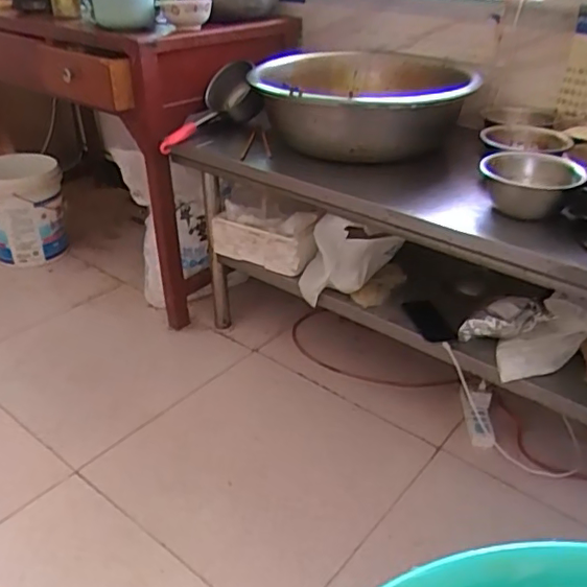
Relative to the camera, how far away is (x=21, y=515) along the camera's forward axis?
1.247 m

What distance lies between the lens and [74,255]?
2.181 meters

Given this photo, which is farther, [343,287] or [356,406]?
[356,406]

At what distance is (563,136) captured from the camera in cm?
120.8

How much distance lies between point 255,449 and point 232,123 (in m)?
0.815

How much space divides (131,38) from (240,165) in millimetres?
359

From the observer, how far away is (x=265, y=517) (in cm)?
127.2

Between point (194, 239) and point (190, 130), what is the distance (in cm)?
41.5

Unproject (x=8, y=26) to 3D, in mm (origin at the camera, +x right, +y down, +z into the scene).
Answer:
(-754, -707, 1568)

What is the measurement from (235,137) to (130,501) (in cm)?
88.2

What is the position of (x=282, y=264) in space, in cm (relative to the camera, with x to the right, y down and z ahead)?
(-2.8, -7.3, 150.5)

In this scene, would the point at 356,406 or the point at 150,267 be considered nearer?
the point at 356,406

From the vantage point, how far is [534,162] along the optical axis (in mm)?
1096

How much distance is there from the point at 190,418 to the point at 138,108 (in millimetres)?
782

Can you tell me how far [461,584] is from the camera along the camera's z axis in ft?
1.210

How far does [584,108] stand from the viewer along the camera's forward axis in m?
1.303

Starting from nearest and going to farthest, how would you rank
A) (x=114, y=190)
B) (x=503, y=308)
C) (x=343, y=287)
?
(x=503, y=308)
(x=343, y=287)
(x=114, y=190)

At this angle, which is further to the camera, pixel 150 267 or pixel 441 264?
pixel 150 267

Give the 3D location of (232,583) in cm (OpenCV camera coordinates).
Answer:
(-11.7, 55.4, 113.1)

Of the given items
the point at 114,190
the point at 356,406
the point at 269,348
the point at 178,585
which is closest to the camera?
the point at 178,585

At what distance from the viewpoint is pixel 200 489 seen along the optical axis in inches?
52.26

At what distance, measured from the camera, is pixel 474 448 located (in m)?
1.389

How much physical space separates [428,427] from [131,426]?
745 millimetres
